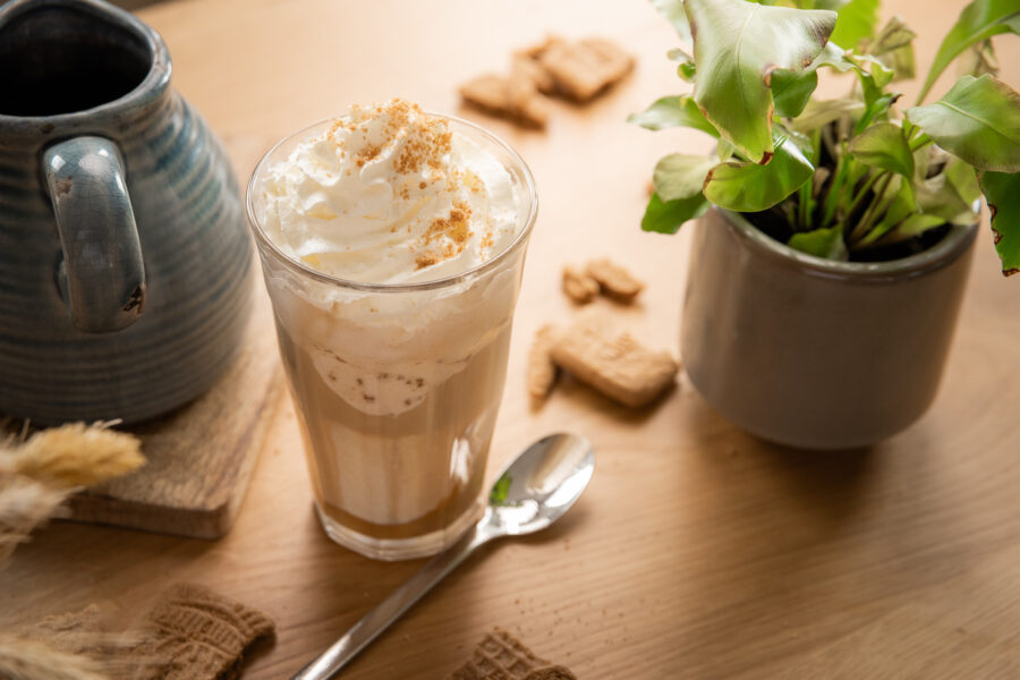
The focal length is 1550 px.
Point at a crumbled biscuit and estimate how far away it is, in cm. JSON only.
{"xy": [613, 362], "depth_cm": 53.8}
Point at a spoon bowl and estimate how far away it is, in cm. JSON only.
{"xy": [541, 484], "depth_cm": 50.9}
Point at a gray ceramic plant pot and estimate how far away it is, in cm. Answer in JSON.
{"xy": [817, 333], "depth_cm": 47.9}
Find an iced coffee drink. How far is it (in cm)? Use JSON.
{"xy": [394, 314], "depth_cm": 42.4}
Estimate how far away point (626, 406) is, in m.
0.54
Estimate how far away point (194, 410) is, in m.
0.52
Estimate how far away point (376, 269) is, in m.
0.43
